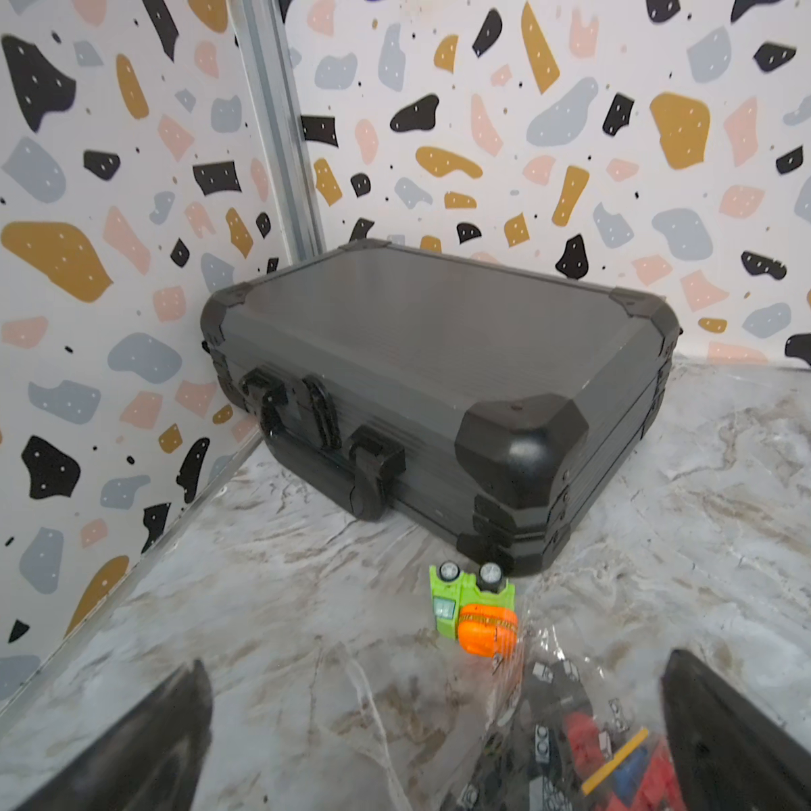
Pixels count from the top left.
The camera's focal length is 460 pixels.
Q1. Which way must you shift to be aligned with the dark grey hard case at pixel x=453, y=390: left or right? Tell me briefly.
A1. Confirmed: right.

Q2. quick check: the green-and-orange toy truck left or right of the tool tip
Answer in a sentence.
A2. For the green-and-orange toy truck, it's right.

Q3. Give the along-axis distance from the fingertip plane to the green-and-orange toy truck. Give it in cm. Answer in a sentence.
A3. It's 10.0 centimetres.

